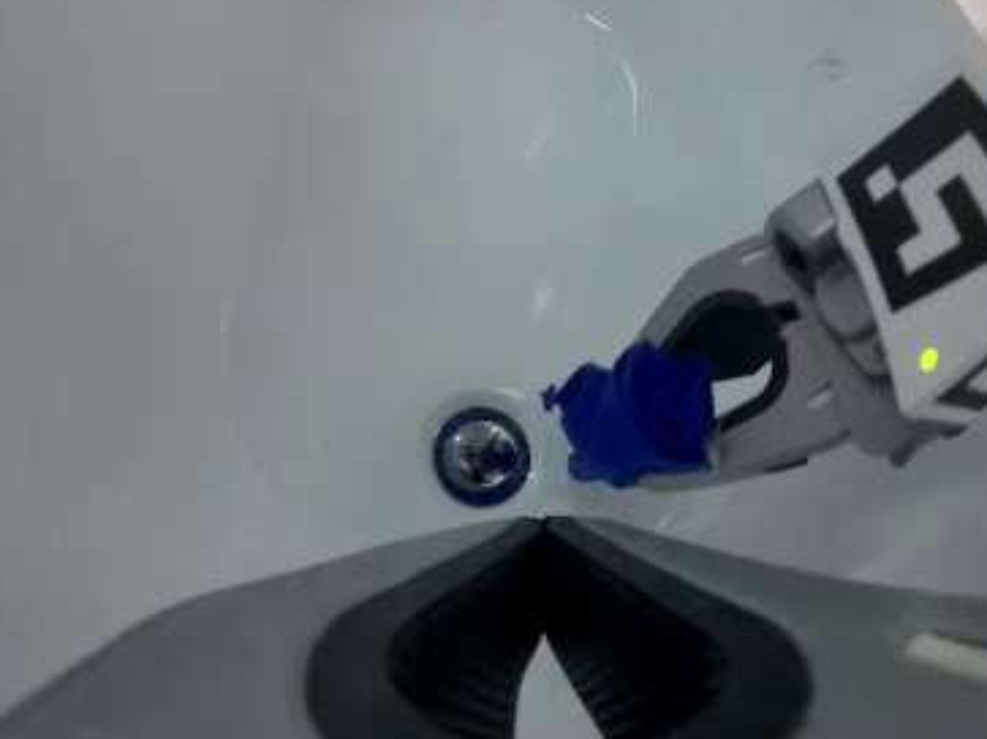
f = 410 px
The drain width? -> 58 mm
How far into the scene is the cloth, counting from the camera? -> 150 mm
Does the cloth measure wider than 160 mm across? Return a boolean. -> false
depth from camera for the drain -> 241 mm
